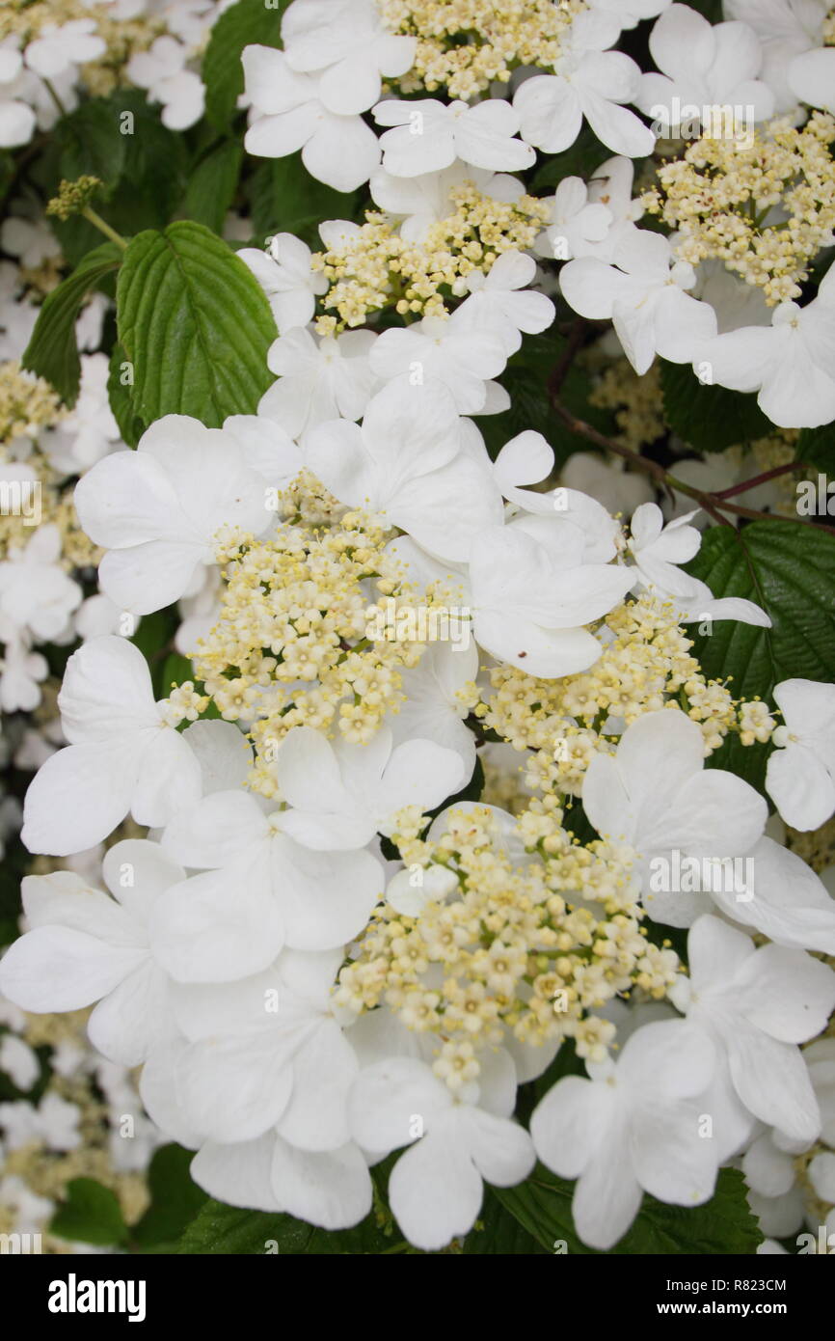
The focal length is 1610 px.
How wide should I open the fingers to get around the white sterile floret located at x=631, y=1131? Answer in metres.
approx. 0.036 m
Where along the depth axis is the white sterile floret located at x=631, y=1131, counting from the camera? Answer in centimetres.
approx. 24.8 cm
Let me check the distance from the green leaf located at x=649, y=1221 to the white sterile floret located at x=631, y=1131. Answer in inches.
approx. 1.7 in
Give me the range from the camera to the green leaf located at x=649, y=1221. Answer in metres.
approx. 0.283 m
